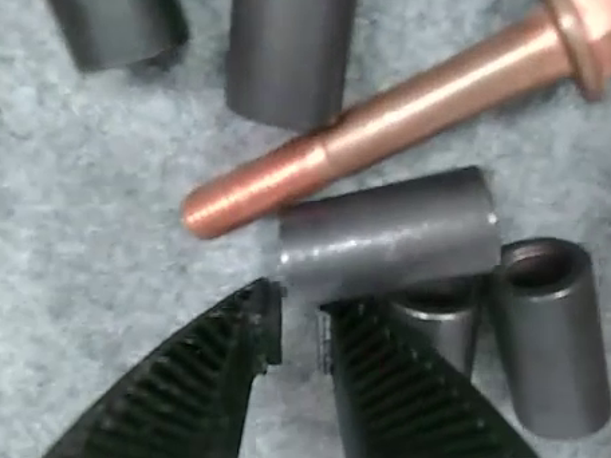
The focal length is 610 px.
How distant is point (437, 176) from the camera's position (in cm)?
9.8

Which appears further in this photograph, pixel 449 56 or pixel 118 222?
pixel 118 222

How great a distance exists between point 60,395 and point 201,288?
0.152 feet

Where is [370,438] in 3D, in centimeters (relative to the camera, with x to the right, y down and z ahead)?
(1.0, 3.1, 9.2)

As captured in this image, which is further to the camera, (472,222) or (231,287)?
(231,287)

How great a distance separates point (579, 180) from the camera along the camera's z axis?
0.337ft

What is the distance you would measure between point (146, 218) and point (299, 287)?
1.32 inches

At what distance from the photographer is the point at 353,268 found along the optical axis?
99mm

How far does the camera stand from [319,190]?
10.4 centimetres

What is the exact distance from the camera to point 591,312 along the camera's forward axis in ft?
0.340

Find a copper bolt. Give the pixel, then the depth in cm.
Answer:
(428,89), 8.9 cm

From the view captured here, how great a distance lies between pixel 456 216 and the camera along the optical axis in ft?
0.310

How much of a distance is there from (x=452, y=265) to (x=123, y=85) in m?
0.062

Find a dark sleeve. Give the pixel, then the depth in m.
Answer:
(387, 237), 0.097 m

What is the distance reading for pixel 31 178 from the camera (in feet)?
0.370

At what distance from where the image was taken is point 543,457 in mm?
136

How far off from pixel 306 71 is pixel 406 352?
0.050 metres

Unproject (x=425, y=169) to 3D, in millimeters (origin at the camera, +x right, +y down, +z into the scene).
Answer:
(21, -10, 105)
